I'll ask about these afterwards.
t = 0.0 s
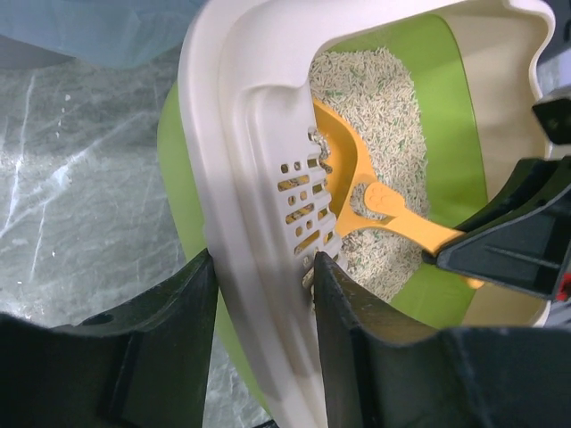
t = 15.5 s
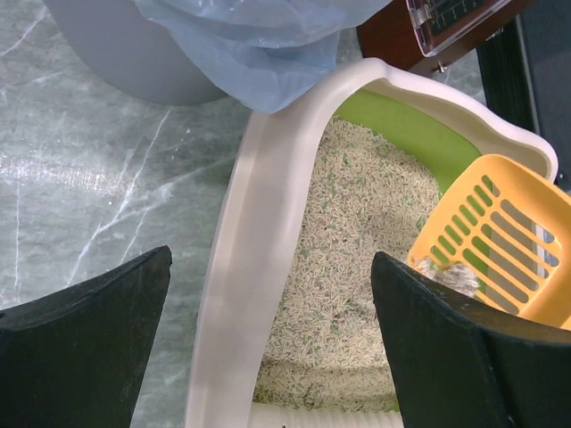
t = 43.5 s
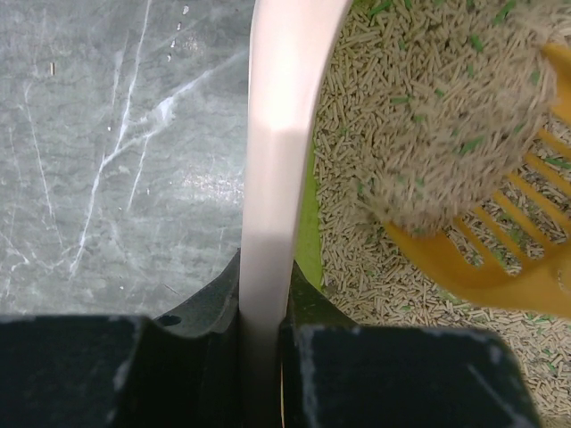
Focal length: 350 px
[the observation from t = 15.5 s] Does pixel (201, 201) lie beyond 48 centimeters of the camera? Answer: no
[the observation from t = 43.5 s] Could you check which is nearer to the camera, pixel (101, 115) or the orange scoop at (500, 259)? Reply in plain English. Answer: Looks like the orange scoop at (500, 259).
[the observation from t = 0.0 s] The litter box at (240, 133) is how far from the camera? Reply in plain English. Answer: Maybe 12.2 centimeters.
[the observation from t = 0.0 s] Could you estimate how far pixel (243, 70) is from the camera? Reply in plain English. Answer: Approximately 12.0 centimeters.
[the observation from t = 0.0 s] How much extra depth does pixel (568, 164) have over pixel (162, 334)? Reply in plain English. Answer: About 16.1 centimeters.
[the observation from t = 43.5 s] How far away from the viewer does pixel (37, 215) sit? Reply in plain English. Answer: It's 28.0 centimeters away.
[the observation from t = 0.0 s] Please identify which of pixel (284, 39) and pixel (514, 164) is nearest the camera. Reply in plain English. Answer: Pixel (284, 39) is nearer.
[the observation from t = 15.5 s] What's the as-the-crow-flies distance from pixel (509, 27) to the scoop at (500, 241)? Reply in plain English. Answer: My estimate is 34.7 centimeters.
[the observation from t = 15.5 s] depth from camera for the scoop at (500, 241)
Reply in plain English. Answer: Around 23.6 centimeters.
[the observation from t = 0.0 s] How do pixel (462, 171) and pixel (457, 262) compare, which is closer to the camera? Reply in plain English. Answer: Pixel (457, 262) is closer to the camera.
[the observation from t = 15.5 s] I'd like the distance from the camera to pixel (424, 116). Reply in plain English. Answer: Close to 33.6 centimeters.
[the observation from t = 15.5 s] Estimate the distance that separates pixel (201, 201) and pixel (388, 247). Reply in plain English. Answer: Roughly 20.9 centimeters.
